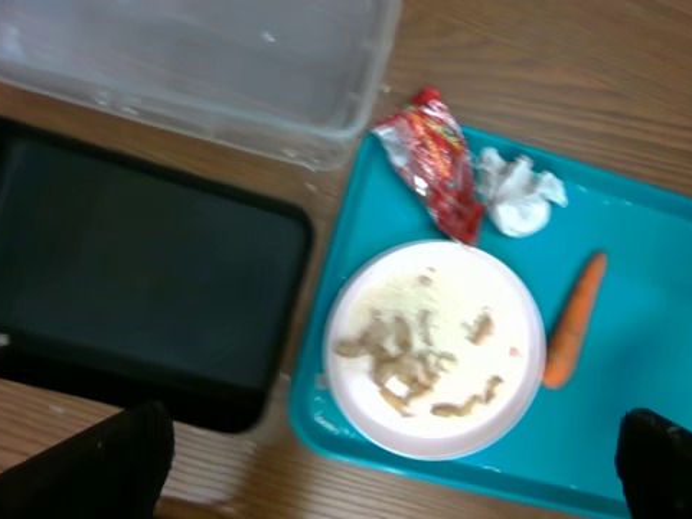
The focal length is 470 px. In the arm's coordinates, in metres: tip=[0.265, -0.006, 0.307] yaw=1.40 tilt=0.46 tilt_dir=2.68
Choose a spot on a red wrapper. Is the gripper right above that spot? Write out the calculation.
Red wrapper: pixel (418, 134)
Spot straight below the gripper: (344, 294)
Offset right in the image ≈ 0.058 m
Offset up in the image ≈ 0.132 m
Image right, in the arm's axes = (cos(yaw), sin(yaw)) = (cos(1.40), sin(1.40)) = (0.170, 0.985)
Image up, in the arm's axes = (-sin(yaw), cos(yaw)) = (-0.985, 0.170)
Move = offset right * image right + offset up * image up = 0.058 * (0.170, 0.985) + 0.132 * (-0.985, 0.170) = (-0.120, 0.080) m
Goal = tip + move = (0.265, -0.006) + (-0.120, 0.080) = (0.145, 0.074) m
Distance to move = sqrt((-0.120)^2 + 0.080^2) = 0.144 m
Lined up (within 0.02 m)? 0.144 >= 0.02, so no
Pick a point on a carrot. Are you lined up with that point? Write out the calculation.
Carrot: pixel (570, 332)
Spot straight below the gripper: (344, 294)
Offset right in the image ≈ 0.194 m
Offset up in the image ≈ -0.031 m
Image right, in the arm's axes = (cos(yaw), sin(yaw)) = (cos(1.40), sin(1.40)) = (0.170, 0.985)
Image up, in the arm's axes = (-sin(yaw), cos(yaw)) = (-0.985, 0.170)
Move = offset right * image right + offset up * image up = 0.194 * (0.170, 0.985) + (-0.031) * (-0.985, 0.170) = (0.064, 0.186) m
Goal = tip + move = (0.265, -0.006) + (0.064, 0.186) = (0.329, 0.180) m
Distance to move = sqrt(0.064^2 + 0.186^2) = 0.197 m
Lined up (within 0.02 m)? 0.197 >= 0.02, so no
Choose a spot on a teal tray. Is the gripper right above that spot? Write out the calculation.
Teal tray: pixel (688, 300)
Spot straight below the gripper: (344, 294)
Offset right in the image ≈ 0.323 m
Offset up in the image ≈ -0.006 m
Image right, in the arm's axes = (cos(yaw), sin(yaw)) = (cos(1.40), sin(1.40)) = (0.170, 0.985)
Image up, in the arm's axes = (-sin(yaw), cos(yaw)) = (-0.985, 0.170)
Move = offset right * image right + offset up * image up = 0.323 * (0.170, 0.985) + (-0.006) * (-0.985, 0.170) = (0.061, 0.317) m
Goal = tip + move = (0.265, -0.006) + (0.061, 0.317) = (0.326, 0.311) m
Distance to move = sqrt(0.061^2 + 0.317^2) = 0.323 m
Lined up (within 0.02 m)? 0.323 >= 0.02, so no
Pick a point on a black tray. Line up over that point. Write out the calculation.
Black tray: pixel (117, 265)
Spot straight below the gripper: (344, 294)
Offset right in the image ≈ -0.187 m
Offset up in the image ≈ 0.020 m
Image right, in the arm's axes = (cos(yaw), sin(yaw)) = (cos(1.40), sin(1.40)) = (0.170, 0.985)
Image up, in the arm's axes = (-sin(yaw), cos(yaw)) = (-0.985, 0.170)
Move = offset right * image right + offset up * image up = -0.187 * (0.170, 0.985) + 0.020 * (-0.985, 0.170) = (-0.051, -0.181) m
Goal = tip + move = (0.265, -0.006) + (-0.051, -0.181) = (0.214, -0.187) m
Distance to move = sqrt((-0.051)^2 + (-0.181)^2) = 0.188 m
Lined up before moving (within 0.02 m)? 0.188 >= 0.02, so no
